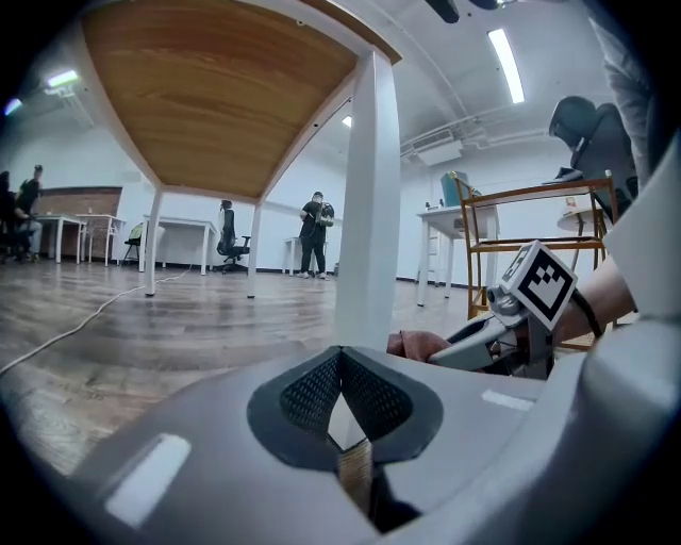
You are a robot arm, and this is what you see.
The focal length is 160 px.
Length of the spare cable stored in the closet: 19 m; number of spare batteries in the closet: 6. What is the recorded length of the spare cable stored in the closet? 19 m
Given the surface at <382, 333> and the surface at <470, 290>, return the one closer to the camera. the surface at <382, 333>
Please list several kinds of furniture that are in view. Tables, office chairs and a shelved cart
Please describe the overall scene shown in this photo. The photo shows a bright indoor room with white walls, a wood-look floor and several white-legged tables, seen from a low viewpoint. Dark gripper fingers are in the foreground, and a hand-held device bearing a black-and-white marker is to the right. People and office chairs can be seen in the background.
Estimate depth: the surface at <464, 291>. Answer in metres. ~2.29 m
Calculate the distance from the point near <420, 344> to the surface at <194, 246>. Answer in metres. ~3.41 m
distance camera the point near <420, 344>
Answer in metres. ~0.19 m
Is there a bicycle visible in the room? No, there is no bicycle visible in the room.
